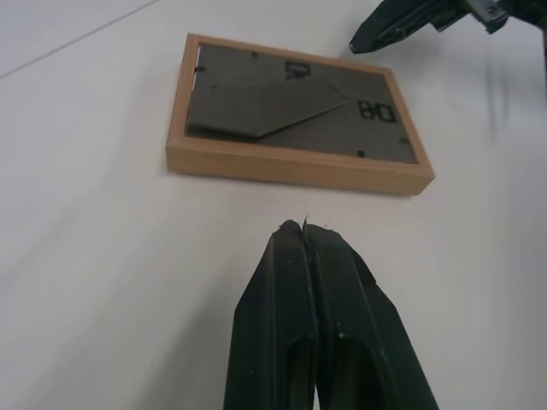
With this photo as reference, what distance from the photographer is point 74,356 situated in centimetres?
13.2

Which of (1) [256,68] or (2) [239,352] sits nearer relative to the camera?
(2) [239,352]

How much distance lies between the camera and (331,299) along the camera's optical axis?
0.206 feet

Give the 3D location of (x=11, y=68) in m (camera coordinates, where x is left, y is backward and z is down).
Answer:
(0.166, -0.209, -0.088)

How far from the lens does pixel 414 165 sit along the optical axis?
0.653 feet

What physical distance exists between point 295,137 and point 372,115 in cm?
6.3

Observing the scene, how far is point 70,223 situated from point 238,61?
0.14 m

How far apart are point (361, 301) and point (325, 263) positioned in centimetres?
1.1

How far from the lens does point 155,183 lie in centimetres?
18.3

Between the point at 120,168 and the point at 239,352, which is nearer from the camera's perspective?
the point at 239,352

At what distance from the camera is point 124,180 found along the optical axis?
0.18m

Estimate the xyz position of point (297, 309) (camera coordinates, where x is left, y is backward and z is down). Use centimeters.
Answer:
(-0.5, -6.1, 1.9)

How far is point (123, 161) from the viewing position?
0.19 meters

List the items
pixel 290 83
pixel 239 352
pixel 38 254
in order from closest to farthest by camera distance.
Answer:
pixel 239 352 → pixel 38 254 → pixel 290 83

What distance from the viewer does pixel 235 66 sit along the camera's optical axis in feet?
0.69

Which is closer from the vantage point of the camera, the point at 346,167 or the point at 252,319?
the point at 252,319

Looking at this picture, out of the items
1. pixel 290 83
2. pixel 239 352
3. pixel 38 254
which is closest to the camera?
pixel 239 352

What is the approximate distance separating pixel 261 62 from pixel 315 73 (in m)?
0.04

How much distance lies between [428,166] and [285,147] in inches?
3.59

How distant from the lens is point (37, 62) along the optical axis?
0.22 meters

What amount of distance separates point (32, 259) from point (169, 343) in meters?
0.07

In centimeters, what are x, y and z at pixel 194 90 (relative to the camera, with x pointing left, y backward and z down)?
(4.5, -18.9, -6.6)

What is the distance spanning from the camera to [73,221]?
16.2cm
